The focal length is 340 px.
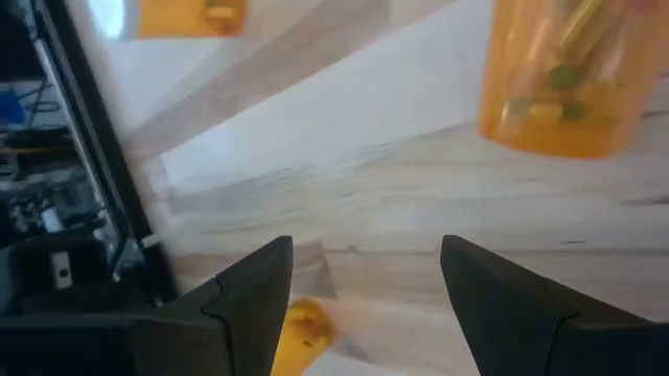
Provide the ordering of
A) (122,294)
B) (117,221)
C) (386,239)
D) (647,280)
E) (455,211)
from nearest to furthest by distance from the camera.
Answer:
(647,280)
(455,211)
(386,239)
(122,294)
(117,221)

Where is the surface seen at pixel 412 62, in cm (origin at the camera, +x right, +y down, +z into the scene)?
(3.1, -5.3, 13.9)

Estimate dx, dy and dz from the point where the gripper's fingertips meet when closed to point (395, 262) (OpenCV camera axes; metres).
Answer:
(0.020, 0.018, 0.067)

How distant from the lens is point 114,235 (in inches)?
16.28

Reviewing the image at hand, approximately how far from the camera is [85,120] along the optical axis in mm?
396

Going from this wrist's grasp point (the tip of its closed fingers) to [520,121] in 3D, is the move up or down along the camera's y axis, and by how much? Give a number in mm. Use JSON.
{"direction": "up", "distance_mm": 41}

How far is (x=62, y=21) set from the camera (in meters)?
0.38

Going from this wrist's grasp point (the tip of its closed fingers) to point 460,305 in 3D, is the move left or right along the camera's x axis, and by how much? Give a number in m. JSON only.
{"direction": "right", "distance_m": 0.023}

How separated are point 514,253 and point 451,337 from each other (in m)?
0.06

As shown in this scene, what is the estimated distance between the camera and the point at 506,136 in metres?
0.11

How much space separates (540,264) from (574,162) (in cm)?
4.2

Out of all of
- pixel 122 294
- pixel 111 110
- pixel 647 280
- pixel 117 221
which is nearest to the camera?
pixel 647 280

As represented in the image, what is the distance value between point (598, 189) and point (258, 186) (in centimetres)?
18.7

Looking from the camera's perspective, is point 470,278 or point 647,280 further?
point 647,280

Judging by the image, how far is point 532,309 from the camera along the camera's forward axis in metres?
0.06

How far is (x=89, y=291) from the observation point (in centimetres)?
22.1

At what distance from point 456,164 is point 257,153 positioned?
13.2 cm

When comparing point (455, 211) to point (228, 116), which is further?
point (228, 116)

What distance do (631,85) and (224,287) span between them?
0.407 feet

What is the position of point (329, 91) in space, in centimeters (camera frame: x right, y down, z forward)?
(-0.3, -5.0, 17.1)

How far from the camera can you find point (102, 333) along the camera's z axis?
3.5 cm

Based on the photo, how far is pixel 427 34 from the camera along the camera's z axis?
0.13m

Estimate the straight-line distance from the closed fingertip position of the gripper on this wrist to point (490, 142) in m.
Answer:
0.06

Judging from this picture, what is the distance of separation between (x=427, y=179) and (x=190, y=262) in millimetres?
293

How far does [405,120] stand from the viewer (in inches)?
5.87

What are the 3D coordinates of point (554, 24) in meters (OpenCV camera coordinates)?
(0.065, -0.050, 0.100)
